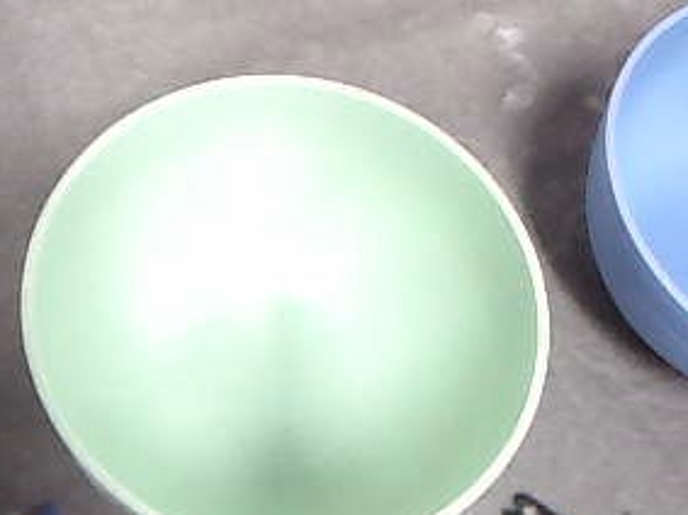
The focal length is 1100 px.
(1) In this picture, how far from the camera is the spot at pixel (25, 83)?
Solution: The distance from the camera to the spot at pixel (25, 83) is 0.419 m.
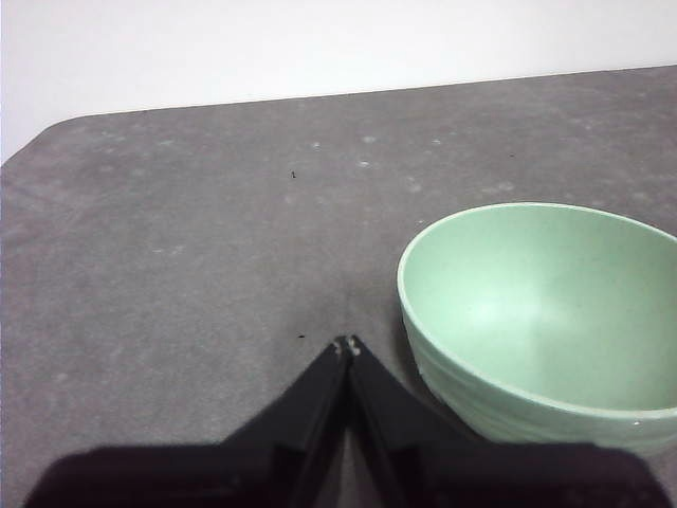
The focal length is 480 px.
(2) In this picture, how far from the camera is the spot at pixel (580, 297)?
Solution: The distance from the camera to the spot at pixel (580, 297) is 0.283 m.
